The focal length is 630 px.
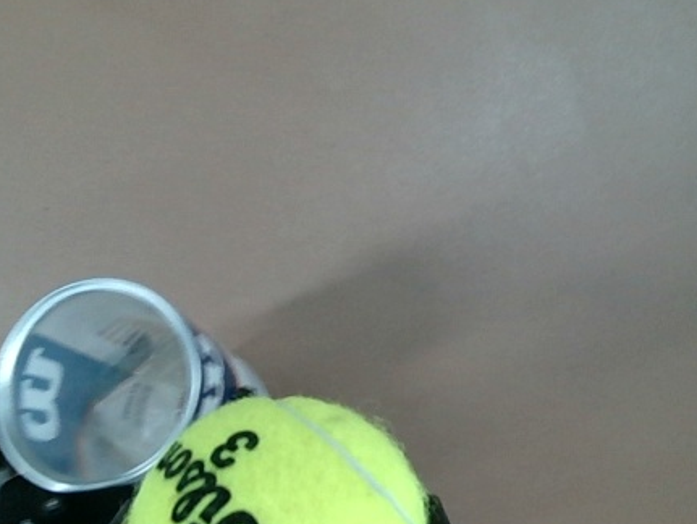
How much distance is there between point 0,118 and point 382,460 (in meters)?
0.41

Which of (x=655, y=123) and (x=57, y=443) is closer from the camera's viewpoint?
(x=57, y=443)

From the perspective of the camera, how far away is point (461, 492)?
440 millimetres

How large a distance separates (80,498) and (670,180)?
419 millimetres

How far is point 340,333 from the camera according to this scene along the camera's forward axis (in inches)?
17.19

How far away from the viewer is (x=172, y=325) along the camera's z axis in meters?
0.25

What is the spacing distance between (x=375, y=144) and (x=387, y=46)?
0.07m

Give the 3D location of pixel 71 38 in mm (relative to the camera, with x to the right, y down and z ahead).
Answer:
(-190, -154, 428)

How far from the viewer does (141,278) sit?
0.43 meters

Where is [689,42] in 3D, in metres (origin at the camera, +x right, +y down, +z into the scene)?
(0.236, -0.151, 0.447)

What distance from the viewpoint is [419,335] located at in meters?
0.44

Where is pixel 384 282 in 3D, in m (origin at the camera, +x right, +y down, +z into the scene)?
(0.024, 0.014, 0.438)

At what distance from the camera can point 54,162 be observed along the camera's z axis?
428mm

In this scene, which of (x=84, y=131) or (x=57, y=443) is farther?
(x=84, y=131)

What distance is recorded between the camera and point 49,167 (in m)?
0.43

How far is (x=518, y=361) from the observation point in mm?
442

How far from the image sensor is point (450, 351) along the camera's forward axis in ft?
1.44

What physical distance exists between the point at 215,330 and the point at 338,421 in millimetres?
301

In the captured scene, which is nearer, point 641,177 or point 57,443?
point 57,443

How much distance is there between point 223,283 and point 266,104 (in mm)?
127

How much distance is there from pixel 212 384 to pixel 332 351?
0.597 ft
